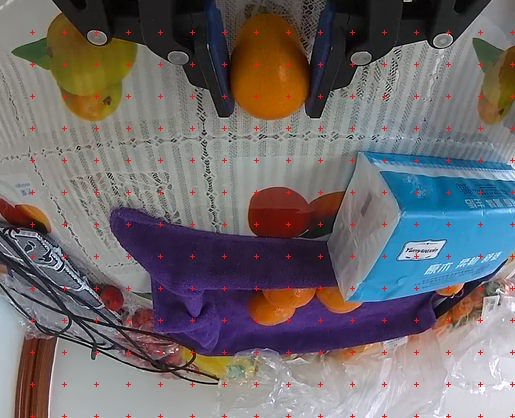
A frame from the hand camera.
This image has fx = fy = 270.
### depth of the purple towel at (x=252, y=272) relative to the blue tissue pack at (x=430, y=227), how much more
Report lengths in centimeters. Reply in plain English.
The depth of the purple towel at (x=252, y=272) minus the depth of the blue tissue pack at (x=430, y=227) comes out to 6.8 centimeters.

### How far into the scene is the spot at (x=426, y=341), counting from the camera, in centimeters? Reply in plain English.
The spot at (x=426, y=341) has a depth from the camera of 34.4 centimeters.

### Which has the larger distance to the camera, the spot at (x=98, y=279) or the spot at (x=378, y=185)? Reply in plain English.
Depth comparison of the spot at (x=98, y=279) and the spot at (x=378, y=185): the farther is the spot at (x=98, y=279).

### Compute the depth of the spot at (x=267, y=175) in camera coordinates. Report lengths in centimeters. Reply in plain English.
The z-distance from the camera to the spot at (x=267, y=175) is 15.7 centimeters.

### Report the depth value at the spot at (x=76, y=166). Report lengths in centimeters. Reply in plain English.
In this image, the depth of the spot at (x=76, y=166) is roughly 14.4 centimeters.

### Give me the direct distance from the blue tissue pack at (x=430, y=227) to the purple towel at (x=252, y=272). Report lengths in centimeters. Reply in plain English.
The straight-line distance between the blue tissue pack at (x=430, y=227) and the purple towel at (x=252, y=272) is 11.3 centimeters.

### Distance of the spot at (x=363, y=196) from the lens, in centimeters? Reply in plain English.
In camera coordinates, the spot at (x=363, y=196) has a depth of 14.0 centimeters.

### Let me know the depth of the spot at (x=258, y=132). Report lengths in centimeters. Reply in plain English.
The range from the camera to the spot at (x=258, y=132) is 13.6 centimeters.

